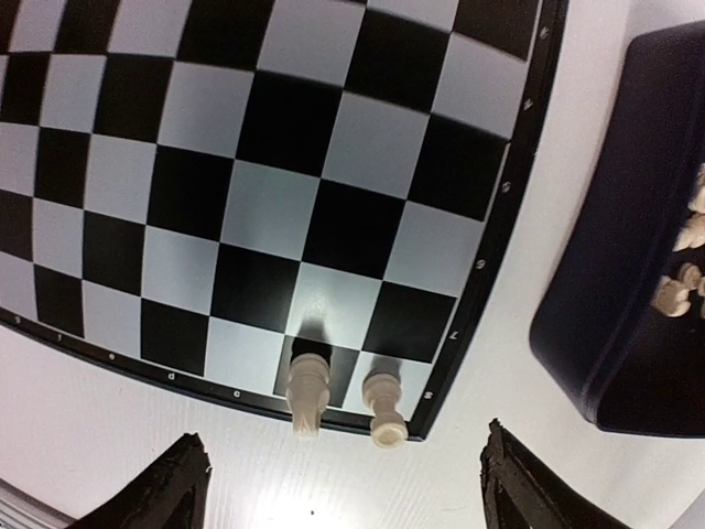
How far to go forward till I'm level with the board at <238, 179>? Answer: 7.0 cm
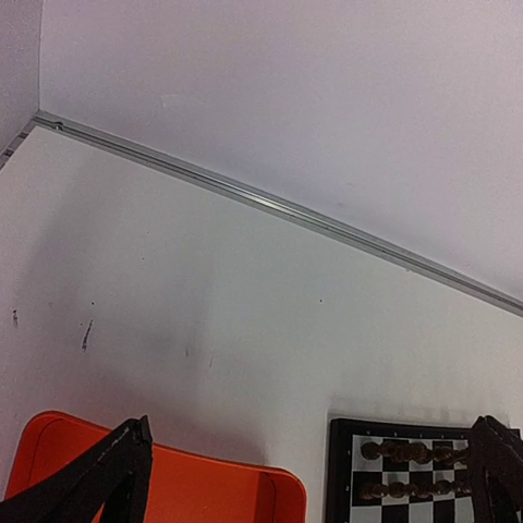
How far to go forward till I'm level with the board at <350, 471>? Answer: 11.1 cm
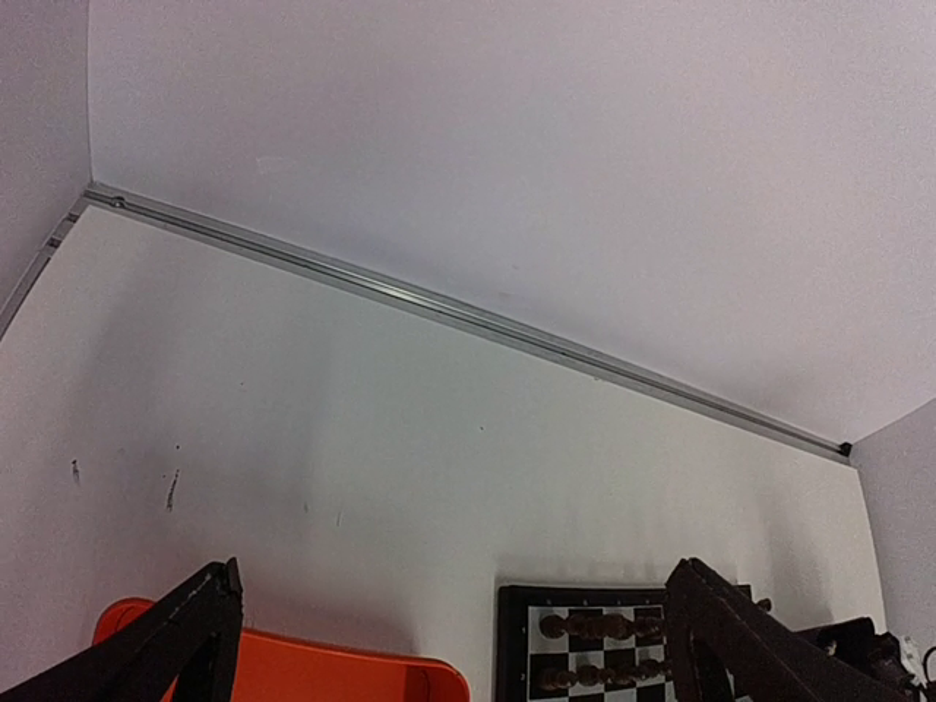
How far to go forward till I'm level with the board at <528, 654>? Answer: 10.3 cm
